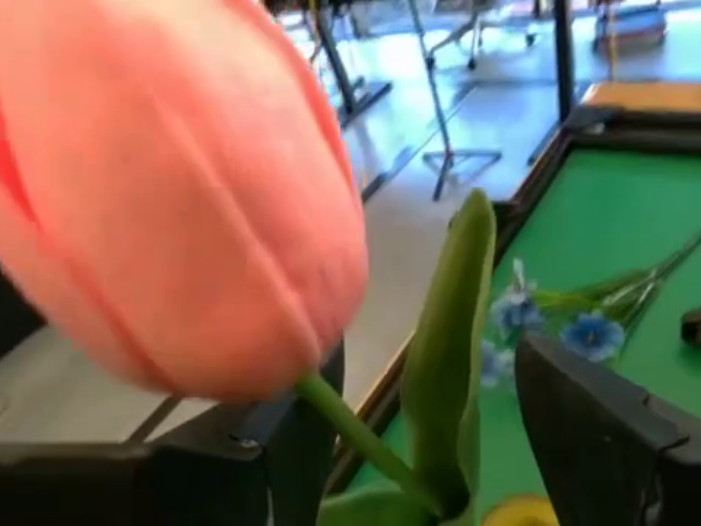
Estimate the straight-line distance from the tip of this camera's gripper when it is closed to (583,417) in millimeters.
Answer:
41

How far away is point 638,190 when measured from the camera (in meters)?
0.465

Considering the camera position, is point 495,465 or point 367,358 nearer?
point 495,465

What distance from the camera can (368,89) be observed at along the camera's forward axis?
3.124 meters

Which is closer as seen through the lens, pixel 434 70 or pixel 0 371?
pixel 0 371

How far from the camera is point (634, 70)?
2180 mm

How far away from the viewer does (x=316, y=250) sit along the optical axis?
0.068 m

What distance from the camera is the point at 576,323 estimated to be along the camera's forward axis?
28.9cm

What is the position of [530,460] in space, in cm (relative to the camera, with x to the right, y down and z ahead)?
(12.5, 13.7, 31.5)

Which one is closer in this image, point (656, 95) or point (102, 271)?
point (102, 271)

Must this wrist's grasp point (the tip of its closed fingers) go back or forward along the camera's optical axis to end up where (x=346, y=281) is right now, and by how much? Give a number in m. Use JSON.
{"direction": "back", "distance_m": 0.035}

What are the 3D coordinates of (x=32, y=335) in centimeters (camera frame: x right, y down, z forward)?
(-148.6, 34.1, 233.9)

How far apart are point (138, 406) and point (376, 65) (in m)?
2.750

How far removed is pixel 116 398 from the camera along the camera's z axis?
180.9 centimetres

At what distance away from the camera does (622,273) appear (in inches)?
15.69

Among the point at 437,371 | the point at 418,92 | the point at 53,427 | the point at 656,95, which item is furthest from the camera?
the point at 418,92

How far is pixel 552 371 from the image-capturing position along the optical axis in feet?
0.266

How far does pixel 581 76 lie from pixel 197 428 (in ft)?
8.797

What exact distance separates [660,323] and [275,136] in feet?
1.277

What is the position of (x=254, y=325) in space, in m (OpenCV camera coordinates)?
(-0.012, 0.008, 0.062)

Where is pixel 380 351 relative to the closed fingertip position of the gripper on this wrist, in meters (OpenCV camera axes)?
(0.080, 0.265, 1.418)

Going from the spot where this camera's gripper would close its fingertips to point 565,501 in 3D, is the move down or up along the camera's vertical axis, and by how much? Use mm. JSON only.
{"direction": "down", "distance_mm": 21}

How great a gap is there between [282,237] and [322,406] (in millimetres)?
31

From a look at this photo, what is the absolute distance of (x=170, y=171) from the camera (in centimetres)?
5.7

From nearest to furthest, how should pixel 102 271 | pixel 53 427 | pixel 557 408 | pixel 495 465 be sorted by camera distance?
1. pixel 102 271
2. pixel 557 408
3. pixel 495 465
4. pixel 53 427

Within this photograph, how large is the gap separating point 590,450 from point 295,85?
71 millimetres

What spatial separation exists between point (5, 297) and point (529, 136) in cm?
246.9
